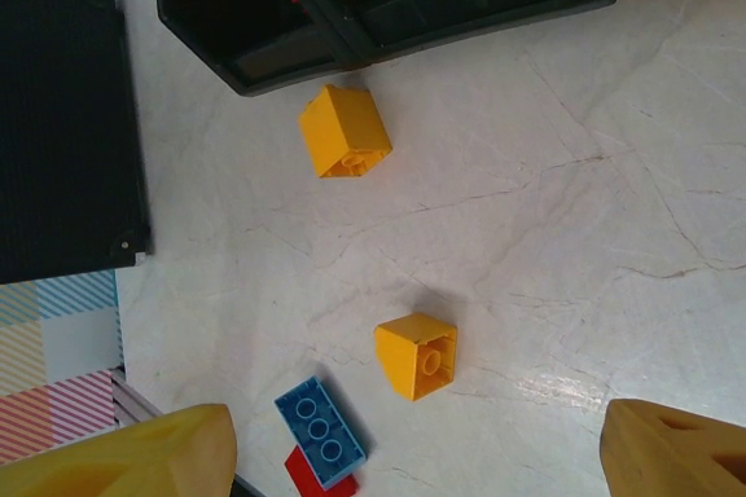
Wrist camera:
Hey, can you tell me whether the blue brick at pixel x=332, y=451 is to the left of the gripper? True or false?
True

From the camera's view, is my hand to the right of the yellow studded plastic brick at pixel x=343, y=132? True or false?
True

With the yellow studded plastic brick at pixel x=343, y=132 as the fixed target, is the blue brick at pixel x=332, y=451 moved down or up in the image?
Up

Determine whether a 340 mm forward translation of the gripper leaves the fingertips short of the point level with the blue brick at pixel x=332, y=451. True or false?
False

